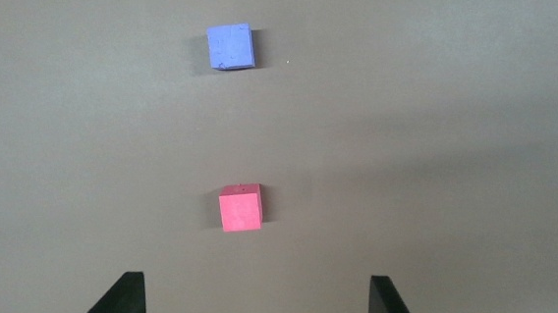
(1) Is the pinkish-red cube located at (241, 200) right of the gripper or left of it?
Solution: Left.
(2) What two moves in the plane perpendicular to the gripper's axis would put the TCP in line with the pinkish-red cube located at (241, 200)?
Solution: Left by 5.4 cm; down by 4.8 cm.
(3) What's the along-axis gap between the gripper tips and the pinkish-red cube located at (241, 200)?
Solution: Approx. 42.2 cm.
